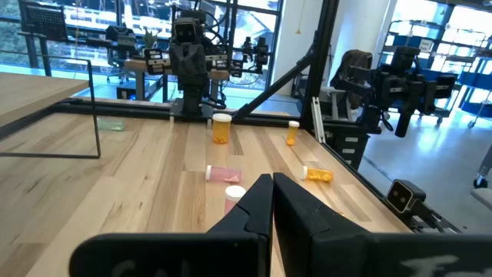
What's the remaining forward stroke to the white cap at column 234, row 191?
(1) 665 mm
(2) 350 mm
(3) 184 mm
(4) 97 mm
3
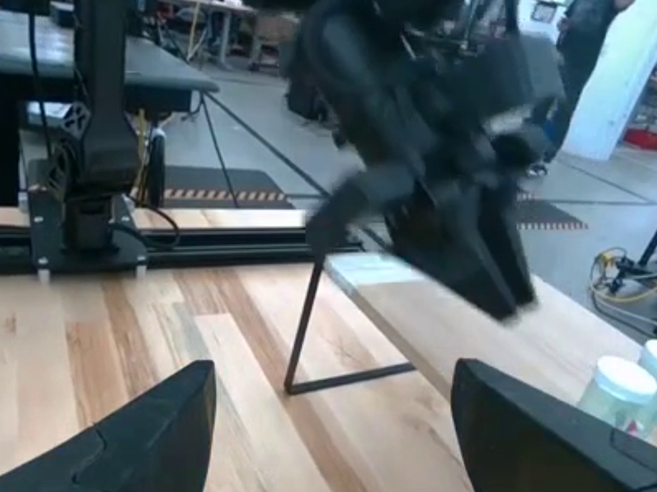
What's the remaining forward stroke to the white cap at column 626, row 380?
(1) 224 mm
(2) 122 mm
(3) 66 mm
2
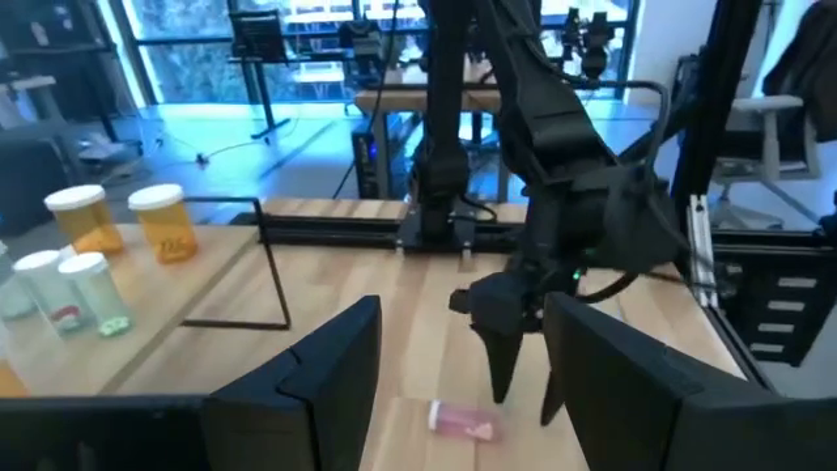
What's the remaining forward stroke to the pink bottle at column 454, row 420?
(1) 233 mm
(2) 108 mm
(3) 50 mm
1
